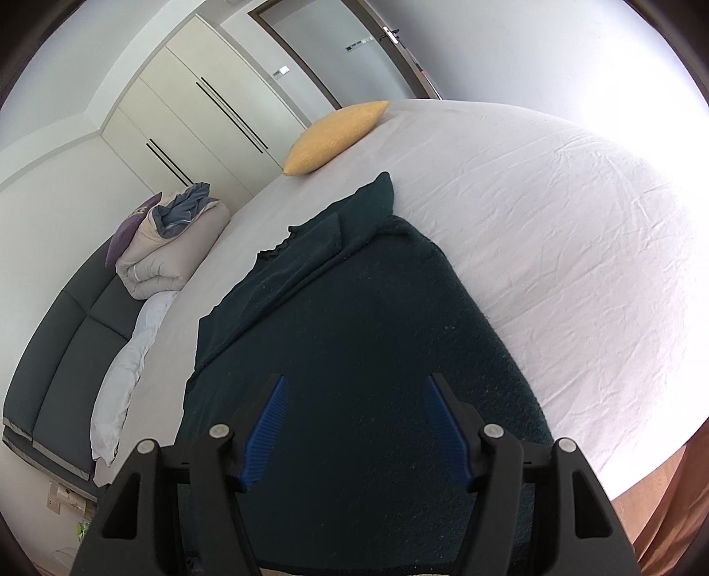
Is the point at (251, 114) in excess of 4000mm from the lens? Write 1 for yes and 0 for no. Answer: 0
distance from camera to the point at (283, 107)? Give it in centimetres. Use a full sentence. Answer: Measured from the camera, the point at (283, 107) is 184.0cm away.
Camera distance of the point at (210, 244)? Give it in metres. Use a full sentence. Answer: Along the camera's viewing axis, the point at (210, 244) is 1.353m out.
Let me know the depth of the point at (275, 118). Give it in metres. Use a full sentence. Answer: The point at (275, 118) has a depth from the camera of 1.883m.
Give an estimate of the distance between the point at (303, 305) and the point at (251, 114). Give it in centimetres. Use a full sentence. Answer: From the point at (303, 305) to the point at (251, 114) it is 235.0cm.
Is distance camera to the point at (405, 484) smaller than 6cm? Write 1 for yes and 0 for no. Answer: 0
